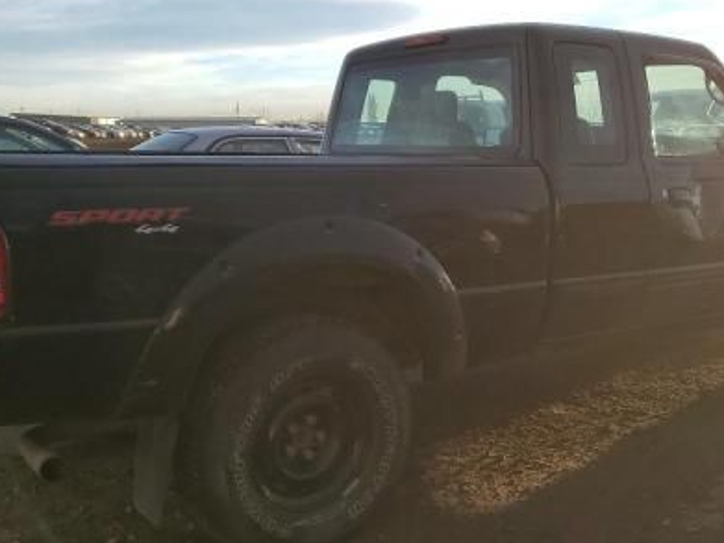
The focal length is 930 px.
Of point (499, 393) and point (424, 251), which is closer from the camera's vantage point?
point (424, 251)

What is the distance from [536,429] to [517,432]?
115 mm

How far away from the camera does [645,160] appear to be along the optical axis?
14.2 feet

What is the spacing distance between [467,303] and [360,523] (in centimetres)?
96

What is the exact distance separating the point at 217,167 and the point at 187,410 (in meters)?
0.84

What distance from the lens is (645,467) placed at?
14.0 feet

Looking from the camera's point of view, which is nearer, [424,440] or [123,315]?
[123,315]

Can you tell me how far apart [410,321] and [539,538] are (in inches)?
38.7

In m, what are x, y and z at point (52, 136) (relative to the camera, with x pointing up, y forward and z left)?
(1.50, 10.71, 3.43)

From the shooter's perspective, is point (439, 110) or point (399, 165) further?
point (439, 110)

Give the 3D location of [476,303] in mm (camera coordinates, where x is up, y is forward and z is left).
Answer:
(-128, 3794, -470)

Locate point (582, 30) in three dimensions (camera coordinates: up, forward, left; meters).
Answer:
(1.13, 4.32, -1.03)

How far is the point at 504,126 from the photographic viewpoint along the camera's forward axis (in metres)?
4.18

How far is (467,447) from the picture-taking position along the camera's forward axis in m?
4.66

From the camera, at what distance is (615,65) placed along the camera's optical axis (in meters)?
4.39

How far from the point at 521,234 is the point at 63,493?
7.46 ft

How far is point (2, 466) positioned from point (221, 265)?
2048 millimetres

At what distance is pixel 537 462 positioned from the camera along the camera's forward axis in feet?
14.4

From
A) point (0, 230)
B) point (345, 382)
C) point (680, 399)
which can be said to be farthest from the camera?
point (680, 399)

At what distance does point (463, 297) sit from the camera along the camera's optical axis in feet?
12.3

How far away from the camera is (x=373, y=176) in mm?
3475

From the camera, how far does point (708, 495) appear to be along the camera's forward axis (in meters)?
3.92

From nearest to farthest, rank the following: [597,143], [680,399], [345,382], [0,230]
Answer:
1. [0,230]
2. [345,382]
3. [597,143]
4. [680,399]
